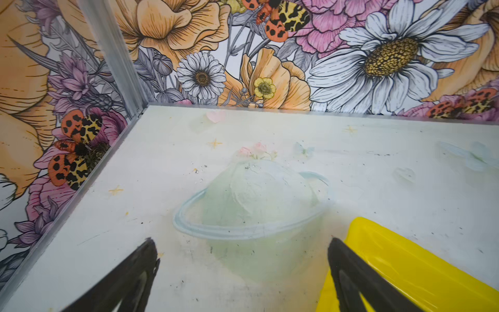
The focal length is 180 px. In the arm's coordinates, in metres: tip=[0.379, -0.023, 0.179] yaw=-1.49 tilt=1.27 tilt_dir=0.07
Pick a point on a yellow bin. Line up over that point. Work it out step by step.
Yellow bin: at (439, 287)
Going straight down, the gripper lands at: (239, 302)
Gap right in the picture ≈ 0.210 m
Gap up in the picture ≈ 0.005 m
Picture right, in the arm's axes = (cos(yaw), sin(yaw)) = (cos(-1.49), sin(-1.49)) = (0.081, -0.997)
Picture up, in the arm's axes = (-sin(yaw), cos(yaw)) = (0.997, 0.081)
Move = gap right × picture right + gap up × picture up = 0.210 × (0.081, -0.997) + 0.005 × (0.997, 0.081) = (0.022, -0.209) m
New position = tip + move = (0.379, -0.023) + (0.022, -0.209) = (0.401, -0.232) m
Length of the move = √(0.022² + (-0.209)²) = 0.210 m
Lined up before moving (within 0.02 m)? 0.210 ≥ 0.02, so no
